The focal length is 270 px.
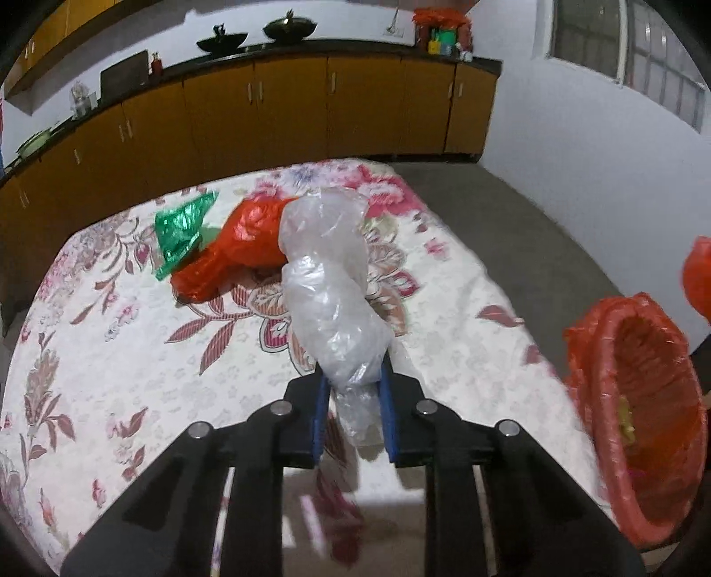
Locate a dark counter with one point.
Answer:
(289,45)

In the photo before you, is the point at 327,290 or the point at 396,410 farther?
the point at 327,290

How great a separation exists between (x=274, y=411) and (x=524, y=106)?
193.3 centimetres

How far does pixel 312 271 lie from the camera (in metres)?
0.099

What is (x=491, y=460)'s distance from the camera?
0.057m

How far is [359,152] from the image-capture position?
147.9cm

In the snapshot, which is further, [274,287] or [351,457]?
[274,287]

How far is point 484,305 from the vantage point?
0.603ft

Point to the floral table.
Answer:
(111,355)

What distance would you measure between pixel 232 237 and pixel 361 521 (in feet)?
0.606

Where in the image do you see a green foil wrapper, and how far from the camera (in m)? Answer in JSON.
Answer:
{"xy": [182, 227], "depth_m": 0.203}

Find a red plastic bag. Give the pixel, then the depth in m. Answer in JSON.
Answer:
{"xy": [236, 249], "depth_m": 0.172}

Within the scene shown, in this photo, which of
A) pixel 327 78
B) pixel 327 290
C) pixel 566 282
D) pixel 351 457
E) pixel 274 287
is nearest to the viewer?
pixel 327 290

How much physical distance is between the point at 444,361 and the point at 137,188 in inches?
68.23

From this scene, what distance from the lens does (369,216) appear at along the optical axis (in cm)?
25.8

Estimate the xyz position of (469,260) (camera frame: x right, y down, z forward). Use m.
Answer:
(0.100, -0.025, 0.220)

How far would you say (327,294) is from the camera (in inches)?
3.83

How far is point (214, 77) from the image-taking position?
90.0 centimetres

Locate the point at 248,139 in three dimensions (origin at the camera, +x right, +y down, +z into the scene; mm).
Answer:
(-556, -799, 1210)

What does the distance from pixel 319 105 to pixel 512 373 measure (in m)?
1.499

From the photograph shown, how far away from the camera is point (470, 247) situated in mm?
1049

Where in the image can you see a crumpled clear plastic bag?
[329, 284]
